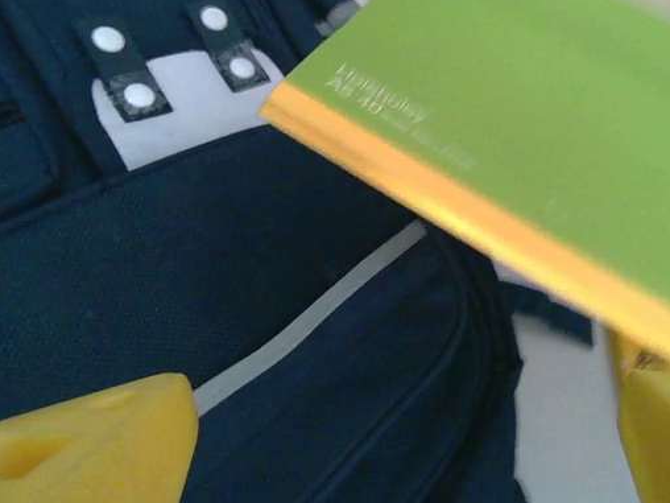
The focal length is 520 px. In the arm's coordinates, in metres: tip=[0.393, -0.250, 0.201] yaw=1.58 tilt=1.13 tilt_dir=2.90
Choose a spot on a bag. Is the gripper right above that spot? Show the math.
Bag: pixel (242, 288)
Going straight down, the gripper lands at: (252, 484)
Error right in the picture ≈ -0.016 m
Error up in the picture ≈ 0.074 m
Picture right, in the arm's axes = (cos(yaw), sin(yaw)) = (cos(1.58), sin(1.58)) = (-0.009, 1.000)
Picture up, in the arm's axes = (-sin(yaw), cos(yaw)) = (-1.000, -0.009)
Move = error right * picture right + error up * picture up = -0.016 * (-0.009, 1.000) + 0.074 * (-1.000, -0.009) = (-0.074, -0.017) m
New position = tip + move = (0.393, -0.250) + (-0.074, -0.017) = (0.319, -0.267) m
Distance to move = sqrt((-0.074)^2 + (-0.017)^2) = 0.076 m
Lined up (within 0.02 m)? 0.076 >= 0.02, so no
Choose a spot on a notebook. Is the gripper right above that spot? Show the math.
Notebook: pixel (570, 155)
Going straight down, the gripper lands at: (252, 484)
Error right in the picture ≈ 0.058 m
Error up in the picture ≈ 0.080 m
Picture right, in the arm's axes = (cos(yaw), sin(yaw)) = (cos(1.58), sin(1.58)) = (-0.009, 1.000)
Picture up, in the arm's axes = (-sin(yaw), cos(yaw)) = (-1.000, -0.009)
Move = error right * picture right + error up * picture up = 0.058 * (-0.009, 1.000) + 0.080 * (-1.000, -0.009) = (-0.081, 0.057) m
New position = tip + move = (0.393, -0.250) + (-0.081, 0.057) = (0.312, -0.193) m
Distance to move = sqrt((-0.081)^2 + 0.057^2) = 0.099 m
Lined up (within 0.02 m)? 0.099 >= 0.02, so no
